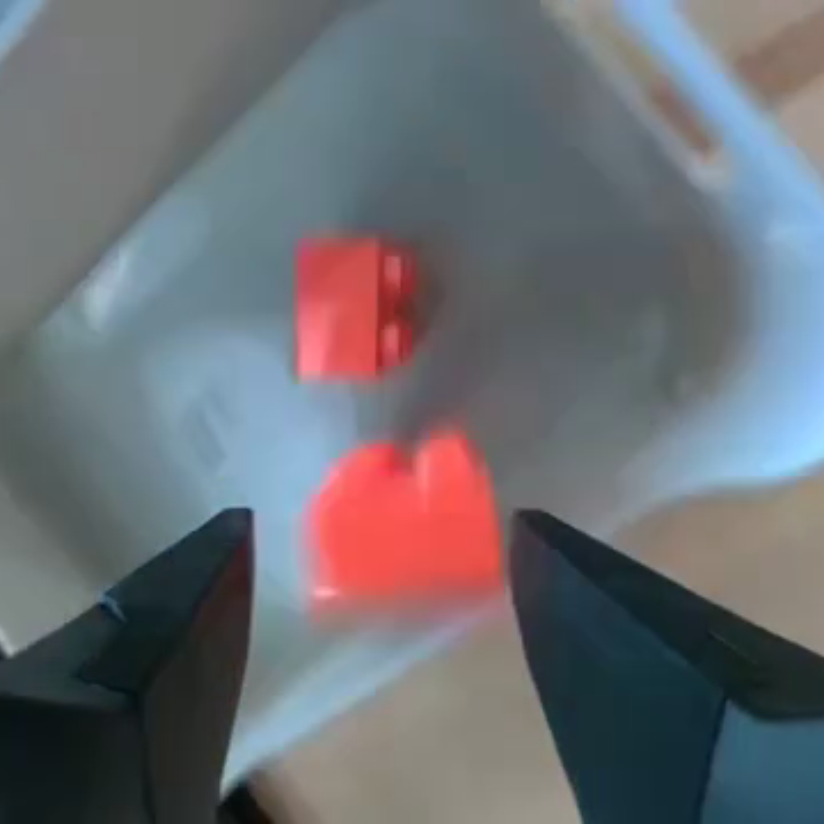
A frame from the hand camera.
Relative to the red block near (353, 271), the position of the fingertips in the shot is lower.
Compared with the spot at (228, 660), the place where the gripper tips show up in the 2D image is higher.
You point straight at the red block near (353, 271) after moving 0.4 centimetres left and 2.9 centimetres up.
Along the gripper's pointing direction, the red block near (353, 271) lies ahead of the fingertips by 7.3 centimetres.
